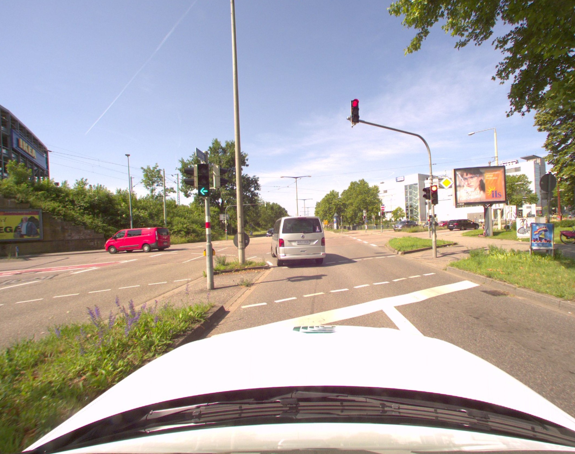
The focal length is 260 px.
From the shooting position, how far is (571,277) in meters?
5.12

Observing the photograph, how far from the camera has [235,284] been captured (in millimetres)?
7278

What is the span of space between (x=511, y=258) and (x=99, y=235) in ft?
112

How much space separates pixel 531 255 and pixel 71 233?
3561cm

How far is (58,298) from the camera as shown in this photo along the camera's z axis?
723cm

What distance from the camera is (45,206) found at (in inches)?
1087

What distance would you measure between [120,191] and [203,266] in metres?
33.7

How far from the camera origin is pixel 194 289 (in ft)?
23.5

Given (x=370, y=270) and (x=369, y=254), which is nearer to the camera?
(x=370, y=270)

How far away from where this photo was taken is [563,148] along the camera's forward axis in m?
32.9

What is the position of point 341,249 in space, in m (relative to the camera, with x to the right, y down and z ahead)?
(3.44, 1.42, 16.21)

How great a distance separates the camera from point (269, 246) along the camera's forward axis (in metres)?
22.3

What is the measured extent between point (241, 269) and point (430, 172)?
8.74 metres

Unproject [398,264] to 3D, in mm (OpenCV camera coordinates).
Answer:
(4358, 1452, 9945)

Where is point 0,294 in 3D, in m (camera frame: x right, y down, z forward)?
(-8.44, 1.98, 8.63)

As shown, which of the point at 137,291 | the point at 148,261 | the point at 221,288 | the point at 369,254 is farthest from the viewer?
the point at 148,261

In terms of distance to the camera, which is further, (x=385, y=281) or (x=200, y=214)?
(x=200, y=214)

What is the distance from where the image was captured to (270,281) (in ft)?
24.9

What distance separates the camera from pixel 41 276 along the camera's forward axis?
40.5 ft

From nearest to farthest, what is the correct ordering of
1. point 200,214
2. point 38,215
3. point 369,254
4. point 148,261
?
point 369,254 < point 148,261 < point 38,215 < point 200,214

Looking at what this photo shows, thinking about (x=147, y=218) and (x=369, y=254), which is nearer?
(x=369, y=254)

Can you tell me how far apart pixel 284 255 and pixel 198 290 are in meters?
3.50

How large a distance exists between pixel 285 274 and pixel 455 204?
17.0 metres
